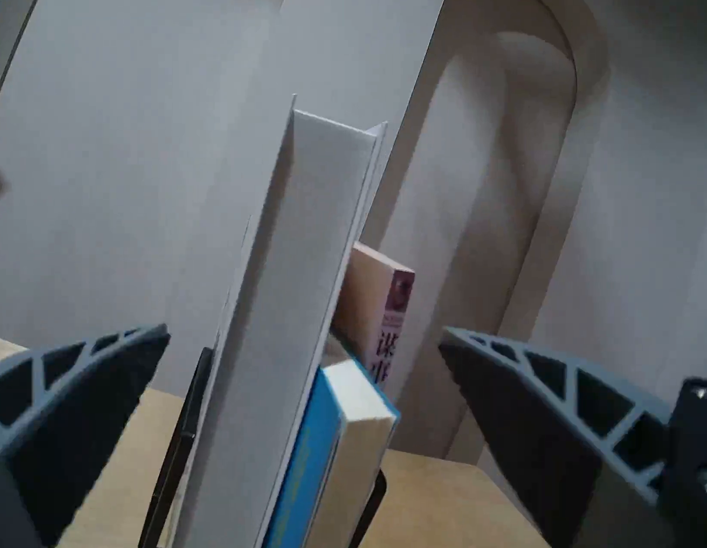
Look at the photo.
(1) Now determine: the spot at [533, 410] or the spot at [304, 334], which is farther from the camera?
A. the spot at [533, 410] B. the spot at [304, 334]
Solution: B
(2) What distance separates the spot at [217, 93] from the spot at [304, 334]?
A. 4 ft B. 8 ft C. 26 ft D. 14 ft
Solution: A
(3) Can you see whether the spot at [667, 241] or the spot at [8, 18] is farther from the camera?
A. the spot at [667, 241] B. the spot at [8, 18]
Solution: A
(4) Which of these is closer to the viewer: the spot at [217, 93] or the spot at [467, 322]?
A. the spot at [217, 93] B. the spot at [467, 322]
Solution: A
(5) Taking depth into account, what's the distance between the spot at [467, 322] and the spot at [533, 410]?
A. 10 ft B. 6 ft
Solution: B
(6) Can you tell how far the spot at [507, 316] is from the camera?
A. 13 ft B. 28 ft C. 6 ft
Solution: C
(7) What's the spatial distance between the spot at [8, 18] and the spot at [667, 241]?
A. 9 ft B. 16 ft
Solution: A
